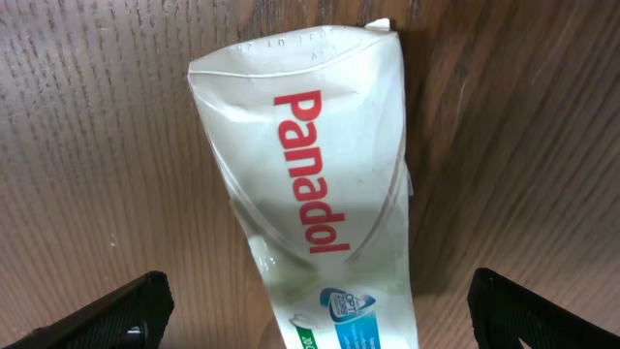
The depth at point [342, 213] is 8.7 centimeters.
Looking through the camera, point [294, 74] is about 7.4 centimeters away.
The distance between the lens and point [311, 290] is 10.3 centimeters.
Measured from the camera, point [521, 172] is 11.5 centimeters away.
The depth of point [164, 140] is 10.7 centimeters.
The depth of point [464, 85] is 9.8 centimeters.
